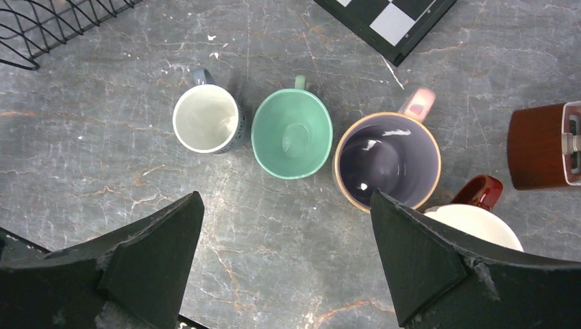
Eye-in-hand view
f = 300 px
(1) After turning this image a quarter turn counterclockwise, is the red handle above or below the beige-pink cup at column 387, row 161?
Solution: Above
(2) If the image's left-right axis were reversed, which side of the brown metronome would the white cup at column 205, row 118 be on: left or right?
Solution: Right
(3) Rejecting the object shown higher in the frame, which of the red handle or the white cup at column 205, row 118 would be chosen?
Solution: The red handle
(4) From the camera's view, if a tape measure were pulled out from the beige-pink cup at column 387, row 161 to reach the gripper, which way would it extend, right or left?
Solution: Left
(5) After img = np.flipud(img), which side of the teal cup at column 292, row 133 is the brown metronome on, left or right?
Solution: Right
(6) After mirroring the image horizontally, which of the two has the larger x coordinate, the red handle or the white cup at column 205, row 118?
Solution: The white cup
